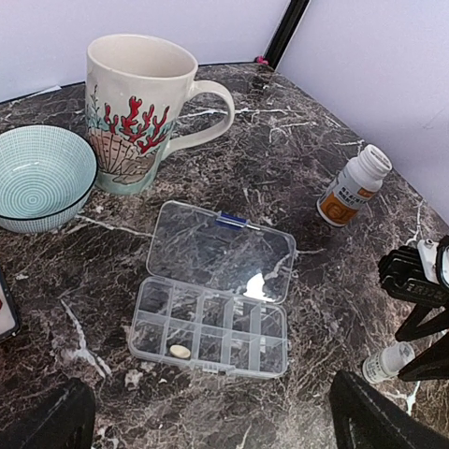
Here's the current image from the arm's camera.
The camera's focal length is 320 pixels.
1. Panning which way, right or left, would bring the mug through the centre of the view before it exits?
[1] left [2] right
1
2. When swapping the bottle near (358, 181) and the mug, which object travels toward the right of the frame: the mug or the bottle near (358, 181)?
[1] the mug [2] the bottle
1
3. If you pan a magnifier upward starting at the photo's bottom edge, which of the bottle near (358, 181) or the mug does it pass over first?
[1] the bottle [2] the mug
1
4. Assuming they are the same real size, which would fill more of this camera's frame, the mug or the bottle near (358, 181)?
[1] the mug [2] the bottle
1
